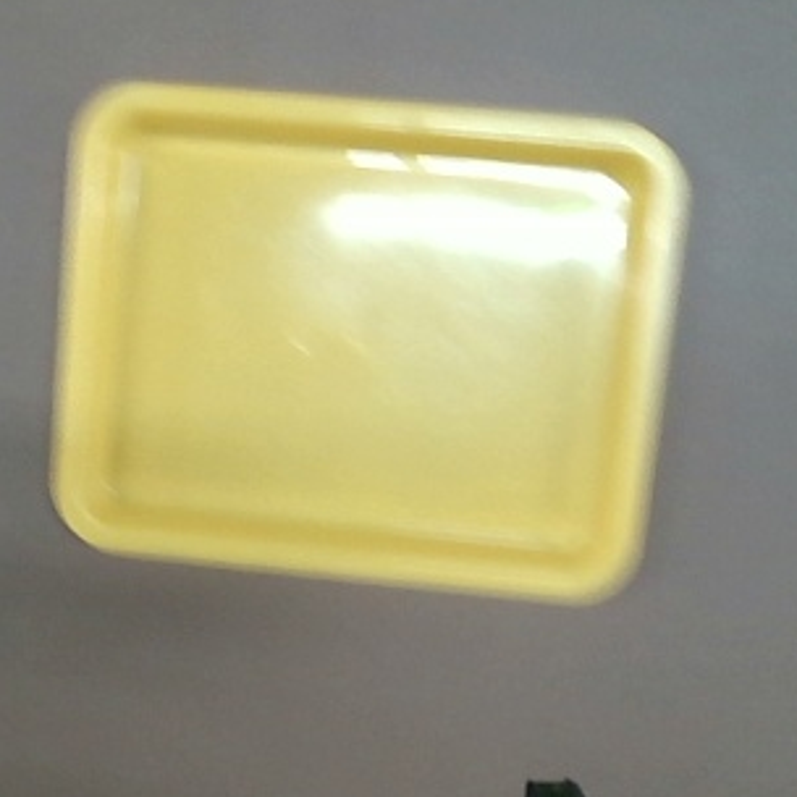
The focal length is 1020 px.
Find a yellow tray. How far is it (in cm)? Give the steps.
Position in the image: (368, 329)
Edges: (65, 310), (665, 367)
Size in pixels = √((665 - 65)² + (367 - 310)²) = 603 px
True size ≈ 33.7 cm
Distance = focal length · true size / size in pixels = 1020 · 33.7 / 603 = 57.0 cm
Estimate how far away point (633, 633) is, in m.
0.600
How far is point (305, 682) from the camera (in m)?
0.620
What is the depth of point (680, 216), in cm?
56.9
